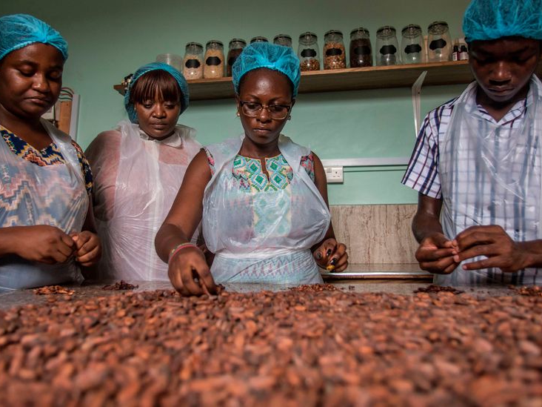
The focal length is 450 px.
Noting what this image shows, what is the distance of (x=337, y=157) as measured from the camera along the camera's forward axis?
286 cm

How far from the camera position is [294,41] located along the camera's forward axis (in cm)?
294

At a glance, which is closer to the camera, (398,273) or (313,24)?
(398,273)

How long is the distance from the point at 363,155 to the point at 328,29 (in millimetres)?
868

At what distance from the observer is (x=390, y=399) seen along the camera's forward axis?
498 millimetres

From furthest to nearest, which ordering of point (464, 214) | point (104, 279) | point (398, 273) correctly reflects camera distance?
1. point (398, 273)
2. point (104, 279)
3. point (464, 214)

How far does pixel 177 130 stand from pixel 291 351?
1.57 metres

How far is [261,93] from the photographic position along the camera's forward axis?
1495 millimetres

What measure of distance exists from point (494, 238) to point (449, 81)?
189 cm

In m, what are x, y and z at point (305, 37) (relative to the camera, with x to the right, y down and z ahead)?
(0.21, -1.02, 2.74)

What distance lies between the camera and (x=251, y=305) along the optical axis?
99 centimetres

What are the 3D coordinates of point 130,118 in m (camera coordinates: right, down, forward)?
(-0.65, -0.39, 2.09)

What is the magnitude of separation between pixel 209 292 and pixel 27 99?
0.80 metres

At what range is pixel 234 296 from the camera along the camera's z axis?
1.12m

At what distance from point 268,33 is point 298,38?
0.84 ft

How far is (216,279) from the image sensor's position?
5.04ft

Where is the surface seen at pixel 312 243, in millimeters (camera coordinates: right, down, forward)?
(148, 144, 1604)

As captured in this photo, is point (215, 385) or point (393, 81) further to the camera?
point (393, 81)

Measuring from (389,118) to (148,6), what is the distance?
6.20 ft

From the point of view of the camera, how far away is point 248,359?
0.66 m

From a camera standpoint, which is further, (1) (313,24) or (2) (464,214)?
(1) (313,24)

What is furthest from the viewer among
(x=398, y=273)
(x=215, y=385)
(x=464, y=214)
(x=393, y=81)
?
(x=393, y=81)

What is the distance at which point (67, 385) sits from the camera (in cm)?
56
